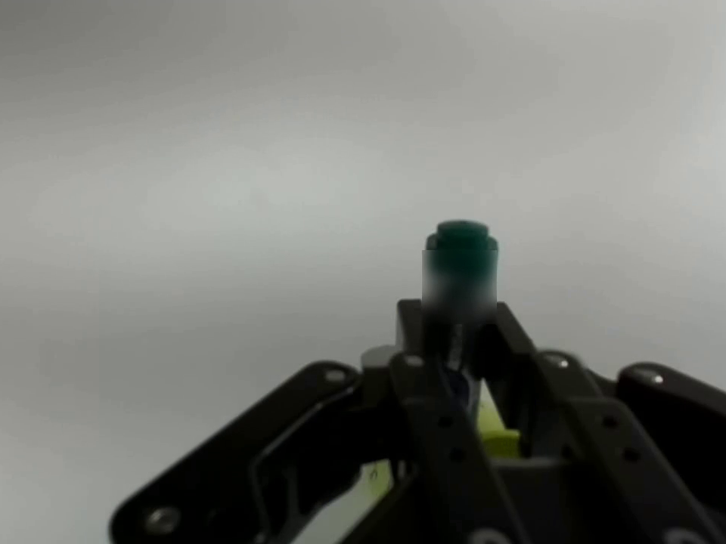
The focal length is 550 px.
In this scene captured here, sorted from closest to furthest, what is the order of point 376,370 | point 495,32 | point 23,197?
point 376,370 < point 23,197 < point 495,32

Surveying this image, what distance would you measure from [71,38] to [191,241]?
0.122 meters

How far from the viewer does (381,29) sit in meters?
0.312

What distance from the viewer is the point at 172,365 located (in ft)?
0.959

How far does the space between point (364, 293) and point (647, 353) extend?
17.2 cm

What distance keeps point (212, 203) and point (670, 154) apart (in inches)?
10.57

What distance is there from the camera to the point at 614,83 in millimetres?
330

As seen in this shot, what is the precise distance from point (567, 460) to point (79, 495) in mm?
273

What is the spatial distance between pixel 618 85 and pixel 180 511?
33.8 centimetres

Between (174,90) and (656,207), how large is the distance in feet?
0.928

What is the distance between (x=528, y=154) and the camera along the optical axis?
1.054 feet

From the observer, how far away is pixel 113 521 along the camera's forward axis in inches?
3.18

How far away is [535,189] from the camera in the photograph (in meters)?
0.322

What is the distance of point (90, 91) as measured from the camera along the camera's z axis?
11.42 inches

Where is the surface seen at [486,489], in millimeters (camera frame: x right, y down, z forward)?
(18, 31, 80)

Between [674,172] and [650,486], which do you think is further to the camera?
[674,172]

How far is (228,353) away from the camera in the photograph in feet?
0.971

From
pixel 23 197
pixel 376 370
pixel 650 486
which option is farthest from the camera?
pixel 23 197

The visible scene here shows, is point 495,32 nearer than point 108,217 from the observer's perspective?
No

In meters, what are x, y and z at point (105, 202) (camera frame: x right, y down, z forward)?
(-0.135, -0.037, 0.290)

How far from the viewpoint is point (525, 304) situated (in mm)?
319

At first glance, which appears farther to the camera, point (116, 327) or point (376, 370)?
point (116, 327)

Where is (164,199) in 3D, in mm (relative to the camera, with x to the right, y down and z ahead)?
(-105, -39, 294)
